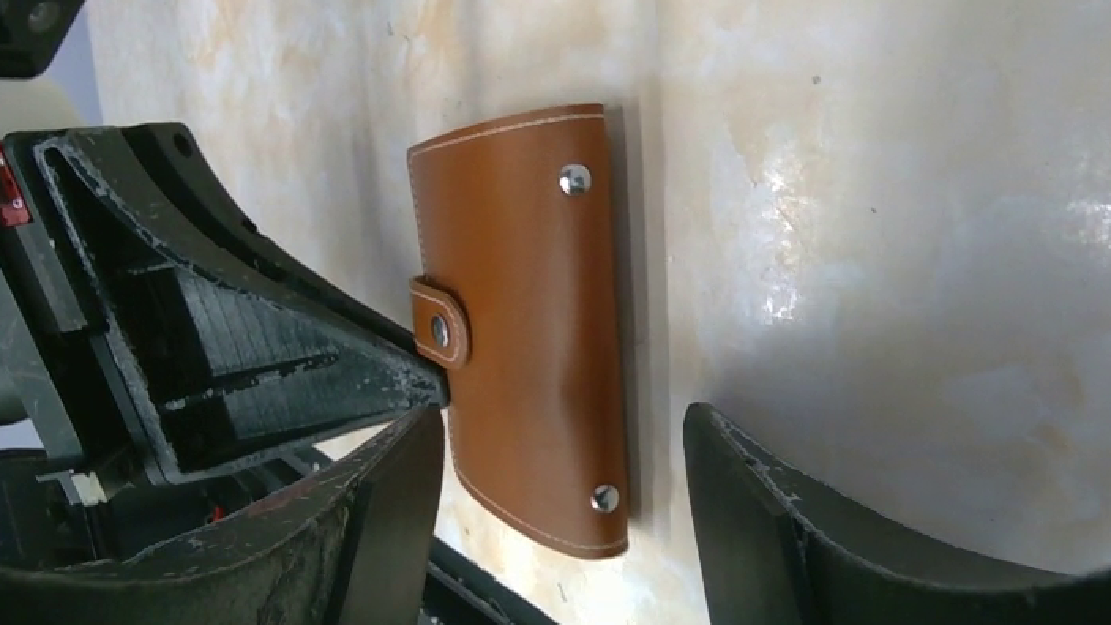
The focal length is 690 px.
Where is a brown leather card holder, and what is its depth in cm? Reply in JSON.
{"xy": [515, 310], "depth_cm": 16.3}
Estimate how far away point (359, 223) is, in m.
0.26
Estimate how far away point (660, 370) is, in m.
0.16
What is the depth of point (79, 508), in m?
0.39
